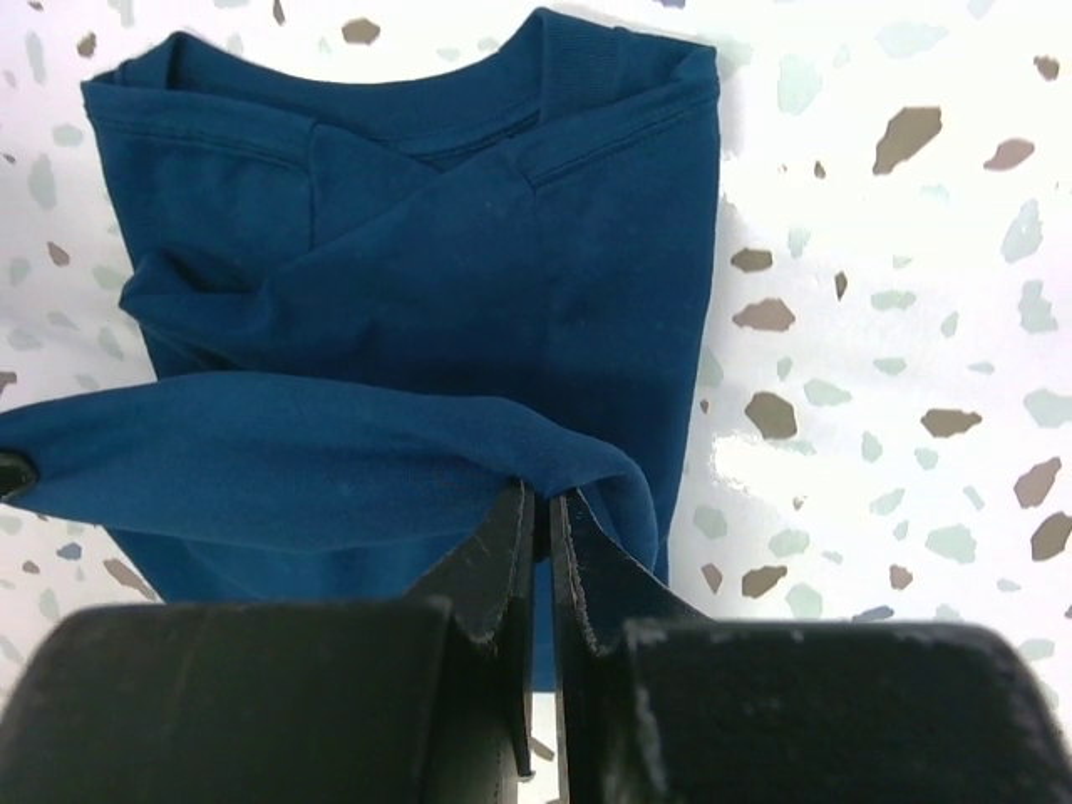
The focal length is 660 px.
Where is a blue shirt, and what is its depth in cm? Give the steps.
Location: (411, 293)
Edge pixels: (128, 311), (707, 297)
Size in the image = √((707 - 128)² + (311 - 297)²) = 579 px
Physical size ≈ 22.3 cm
Depth = focal length · physical size / size in the image = 660 · 22.3 / 579 = 25.4 cm
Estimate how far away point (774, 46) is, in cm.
20.9
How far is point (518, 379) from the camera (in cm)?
24.3
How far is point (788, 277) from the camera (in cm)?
23.0
